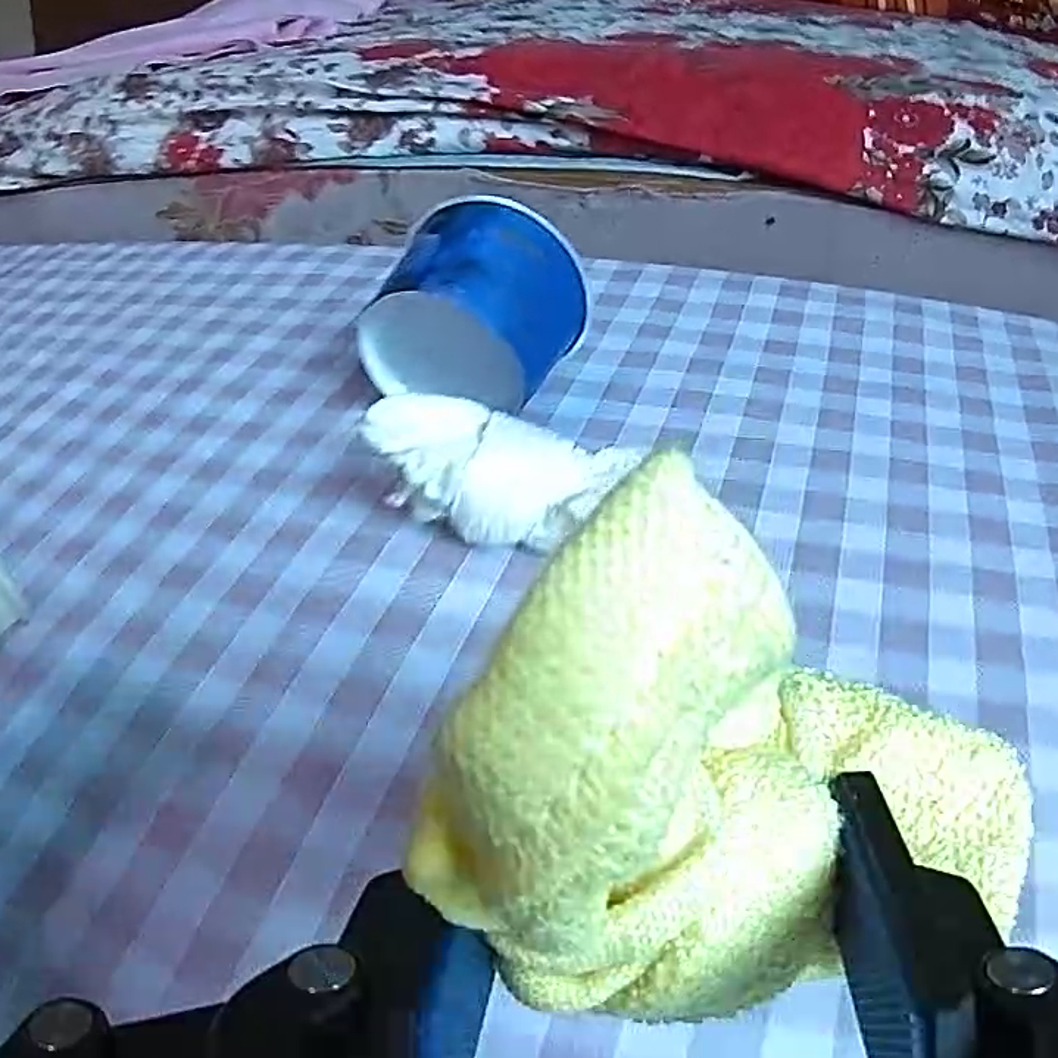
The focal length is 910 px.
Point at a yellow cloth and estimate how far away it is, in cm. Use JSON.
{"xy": [624, 810], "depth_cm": 7.5}
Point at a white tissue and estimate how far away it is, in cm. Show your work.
Position in the image: (509, 484)
Endpoints: (473, 543), (510, 415)
Size in pixels = √((510 − 473)² + (543 − 415)²) = 133 px
True size ≈ 4.1 cm
Depth = focal length × true size / size in pixels = 910 × 4.1 / 133 = 28.1 cm
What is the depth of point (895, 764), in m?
0.120
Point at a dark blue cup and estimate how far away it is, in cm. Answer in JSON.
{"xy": [486, 297], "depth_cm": 29.6}
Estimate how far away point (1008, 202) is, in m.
0.464
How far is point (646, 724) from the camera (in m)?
0.074
